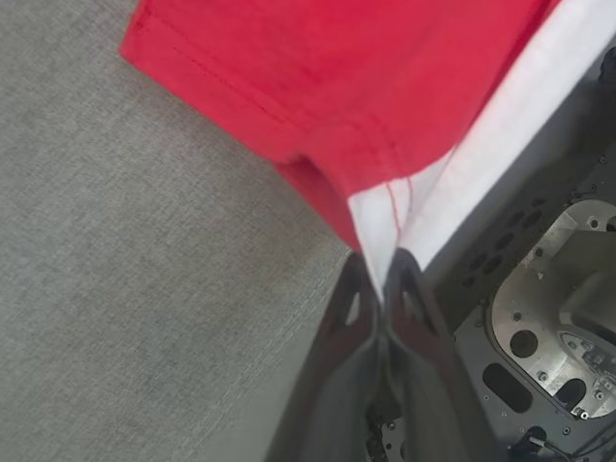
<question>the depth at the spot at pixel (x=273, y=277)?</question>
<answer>That's 19.6 cm.</answer>
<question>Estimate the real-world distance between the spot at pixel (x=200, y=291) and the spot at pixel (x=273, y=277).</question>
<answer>2.8 cm or so.</answer>
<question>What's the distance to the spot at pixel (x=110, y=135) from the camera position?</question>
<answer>The spot at pixel (x=110, y=135) sits about 18.5 cm away.</answer>
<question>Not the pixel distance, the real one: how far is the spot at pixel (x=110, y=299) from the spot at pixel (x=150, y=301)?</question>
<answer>It comes to 1.3 cm.</answer>
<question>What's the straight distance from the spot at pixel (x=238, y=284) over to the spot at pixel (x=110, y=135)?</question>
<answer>7.2 cm</answer>
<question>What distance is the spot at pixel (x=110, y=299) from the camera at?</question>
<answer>Roughly 18.7 cm from the viewpoint.</answer>
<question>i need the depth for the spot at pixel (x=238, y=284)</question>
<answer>The camera is 19.4 cm from the spot at pixel (x=238, y=284).</answer>
